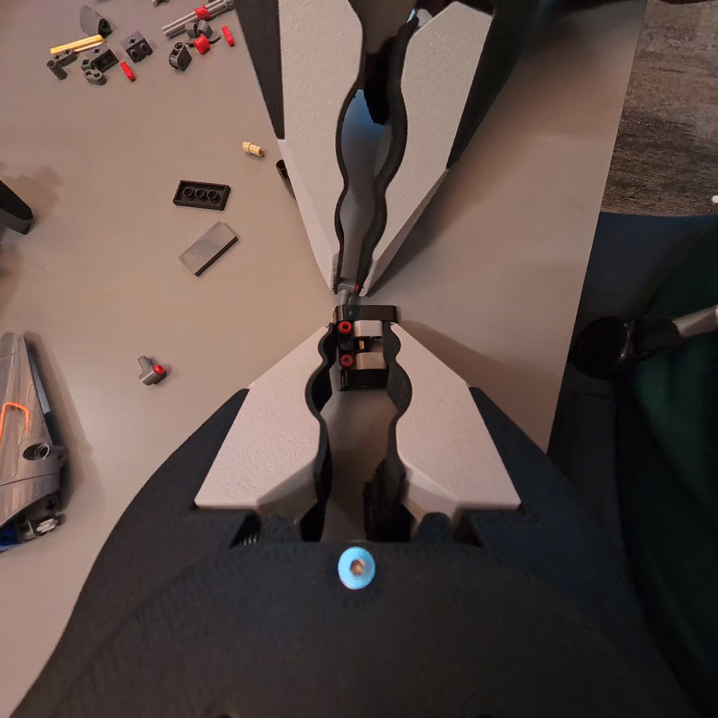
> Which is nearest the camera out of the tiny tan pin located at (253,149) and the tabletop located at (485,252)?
tabletop
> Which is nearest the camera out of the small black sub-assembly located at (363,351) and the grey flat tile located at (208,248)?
small black sub-assembly
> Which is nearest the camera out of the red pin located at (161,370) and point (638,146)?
red pin located at (161,370)
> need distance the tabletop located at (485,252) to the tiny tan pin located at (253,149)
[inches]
5.9
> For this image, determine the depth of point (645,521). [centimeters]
14.7
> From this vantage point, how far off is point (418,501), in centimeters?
6.9
